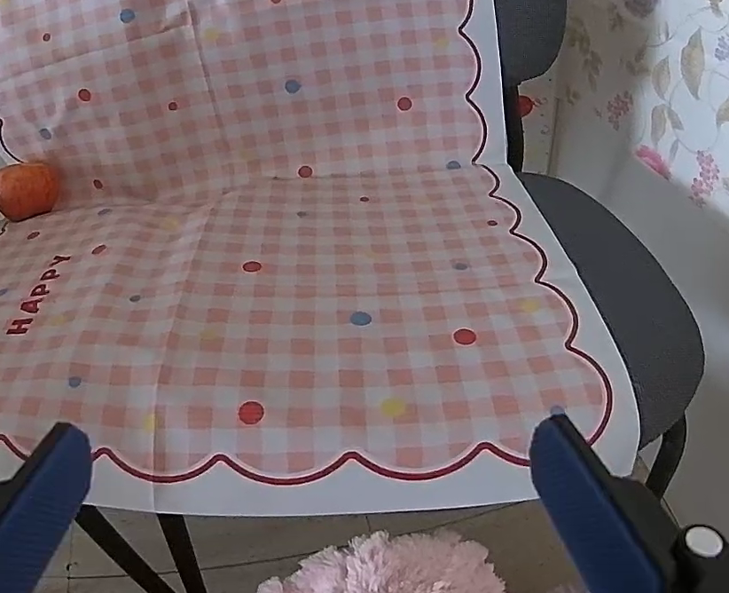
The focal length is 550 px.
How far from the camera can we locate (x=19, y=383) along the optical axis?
0.321 metres

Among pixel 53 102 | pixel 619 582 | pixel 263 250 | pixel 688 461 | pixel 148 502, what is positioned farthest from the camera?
pixel 688 461

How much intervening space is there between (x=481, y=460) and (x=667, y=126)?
21.76 inches

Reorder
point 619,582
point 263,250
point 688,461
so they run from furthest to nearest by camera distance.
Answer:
point 688,461, point 263,250, point 619,582

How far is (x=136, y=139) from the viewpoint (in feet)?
1.741

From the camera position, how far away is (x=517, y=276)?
410mm

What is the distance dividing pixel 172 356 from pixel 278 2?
355 mm

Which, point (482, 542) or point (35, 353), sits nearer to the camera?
point (35, 353)

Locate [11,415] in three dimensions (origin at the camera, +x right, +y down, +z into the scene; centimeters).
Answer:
(-23.0, 8.1, 30.1)

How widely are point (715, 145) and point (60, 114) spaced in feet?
2.460

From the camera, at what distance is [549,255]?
1.401 feet

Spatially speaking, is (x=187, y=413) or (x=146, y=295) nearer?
(x=187, y=413)

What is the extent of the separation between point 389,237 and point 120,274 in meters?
0.228

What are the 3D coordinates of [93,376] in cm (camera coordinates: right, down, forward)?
(-17.8, 5.5, 32.9)

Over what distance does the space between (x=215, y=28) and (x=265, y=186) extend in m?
0.170

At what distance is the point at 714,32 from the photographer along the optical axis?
1.572 feet

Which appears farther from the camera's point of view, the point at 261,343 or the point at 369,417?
the point at 261,343

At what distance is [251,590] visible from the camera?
66.1cm

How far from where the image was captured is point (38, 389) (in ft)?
1.042

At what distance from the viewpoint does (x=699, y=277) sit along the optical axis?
0.614 metres

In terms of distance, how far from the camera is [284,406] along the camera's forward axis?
320 millimetres

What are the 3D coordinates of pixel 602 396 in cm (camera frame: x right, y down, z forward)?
(14.9, 6.2, 31.6)

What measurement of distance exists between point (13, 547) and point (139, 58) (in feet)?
1.721
